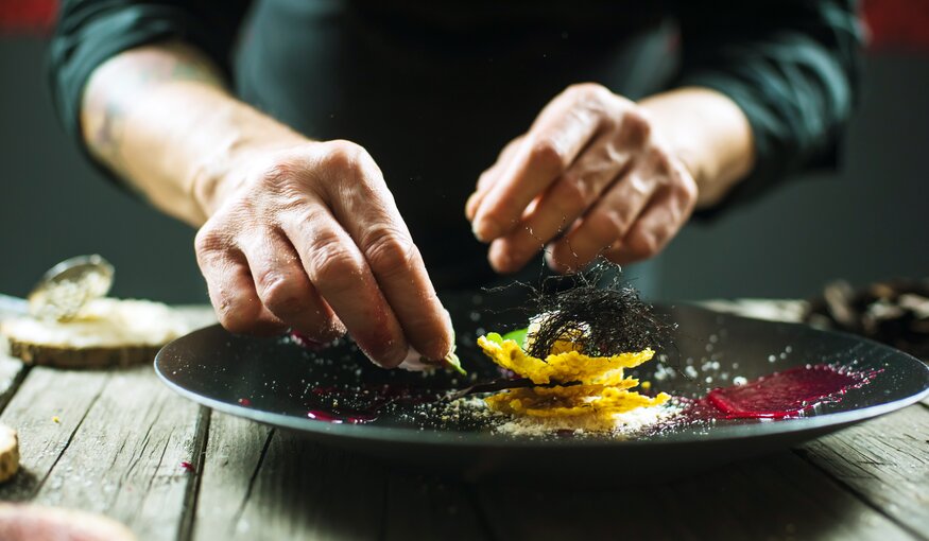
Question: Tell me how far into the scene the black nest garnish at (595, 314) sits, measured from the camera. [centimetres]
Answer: 60.1 centimetres

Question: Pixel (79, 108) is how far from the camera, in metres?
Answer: 0.854 metres

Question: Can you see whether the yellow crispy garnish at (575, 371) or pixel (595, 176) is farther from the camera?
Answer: Pixel (595, 176)

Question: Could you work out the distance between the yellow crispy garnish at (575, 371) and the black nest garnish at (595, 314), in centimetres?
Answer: 3.3 centimetres

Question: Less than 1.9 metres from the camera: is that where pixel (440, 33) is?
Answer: Yes

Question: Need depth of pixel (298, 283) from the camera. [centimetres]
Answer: 55.8 centimetres

